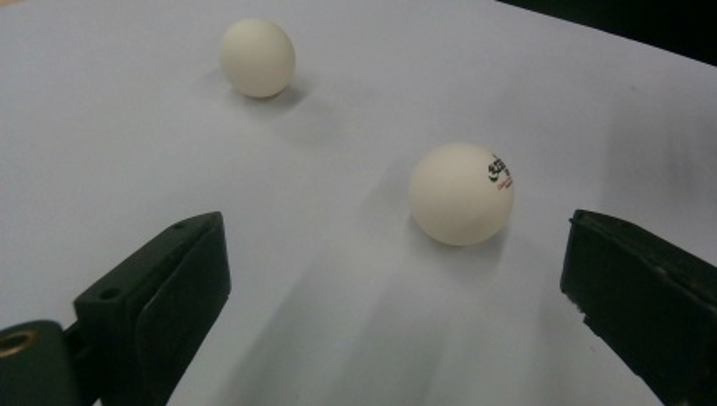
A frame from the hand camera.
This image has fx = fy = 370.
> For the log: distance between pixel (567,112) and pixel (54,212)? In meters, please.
0.270 m.
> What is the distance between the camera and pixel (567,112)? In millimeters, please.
226 mm.
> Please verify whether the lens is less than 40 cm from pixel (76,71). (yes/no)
Yes.
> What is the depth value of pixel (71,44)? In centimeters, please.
22.4 cm.
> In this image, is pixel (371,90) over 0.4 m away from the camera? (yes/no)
No.
